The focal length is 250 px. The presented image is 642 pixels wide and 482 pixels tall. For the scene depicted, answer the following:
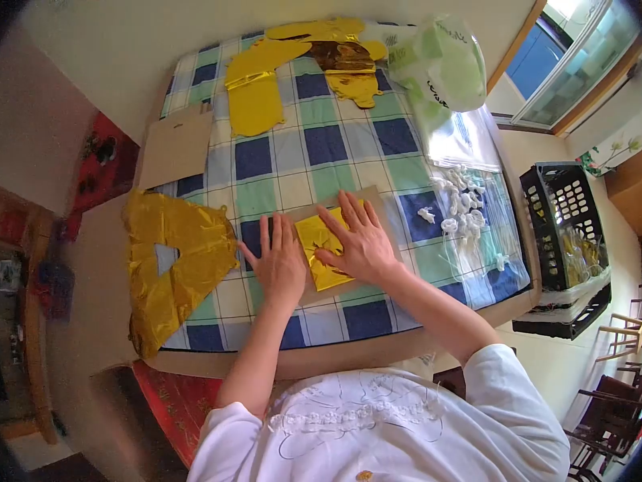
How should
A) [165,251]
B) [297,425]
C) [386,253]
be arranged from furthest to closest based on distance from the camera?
1. [165,251]
2. [386,253]
3. [297,425]

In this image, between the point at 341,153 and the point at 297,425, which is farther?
the point at 341,153

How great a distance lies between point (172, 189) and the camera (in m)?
0.453

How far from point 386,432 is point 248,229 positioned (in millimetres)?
378

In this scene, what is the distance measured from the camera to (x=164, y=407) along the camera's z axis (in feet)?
1.340

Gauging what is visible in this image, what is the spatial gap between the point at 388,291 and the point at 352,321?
0.081 metres

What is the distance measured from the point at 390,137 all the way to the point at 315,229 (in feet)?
0.815

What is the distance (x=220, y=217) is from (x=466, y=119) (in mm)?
599

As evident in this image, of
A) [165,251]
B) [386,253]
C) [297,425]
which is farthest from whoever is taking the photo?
[165,251]

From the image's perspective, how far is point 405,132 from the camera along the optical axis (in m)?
0.460

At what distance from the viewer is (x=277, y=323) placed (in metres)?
0.355

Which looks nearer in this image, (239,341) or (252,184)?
(239,341)

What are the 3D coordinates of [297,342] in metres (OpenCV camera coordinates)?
(-0.040, 0.169, 0.387)

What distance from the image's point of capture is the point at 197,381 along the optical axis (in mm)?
583

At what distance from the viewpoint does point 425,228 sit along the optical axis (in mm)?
419

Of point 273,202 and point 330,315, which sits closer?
point 330,315

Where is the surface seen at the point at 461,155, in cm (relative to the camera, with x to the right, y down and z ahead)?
(30.1, -18.3, 44.6)

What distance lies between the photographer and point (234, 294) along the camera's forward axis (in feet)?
1.329

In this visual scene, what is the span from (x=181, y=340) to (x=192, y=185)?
0.310 metres

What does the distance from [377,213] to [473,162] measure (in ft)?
0.872

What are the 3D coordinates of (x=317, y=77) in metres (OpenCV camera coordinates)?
(-0.011, -0.394, 0.501)

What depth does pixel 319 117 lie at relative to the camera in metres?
0.471

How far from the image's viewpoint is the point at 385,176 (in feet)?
1.448
